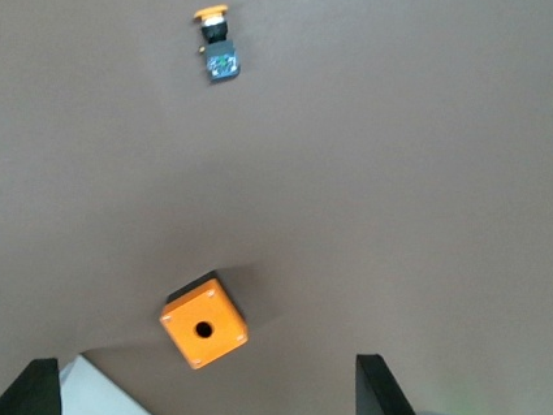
Q: Can you tell how far the small orange cube box at [204, 323] is from the camera? No need to be exact. Tell me briefly.
A: I'd estimate 23 in.
Q: Point [480, 223] to the small orange cube box at [204, 323], how far? No need to be exact. Tell me briefly.
A: Around 14 in, point to point.
Q: Work out how far point [480, 223] is from the camera's viewpoint. No need to be exact. Tell me briefly.
A: 25 in from the camera.
Q: How far is point [485, 206] away from point [83, 132]? No need to be exact. Tell me briefly.
A: Close to 20 in.
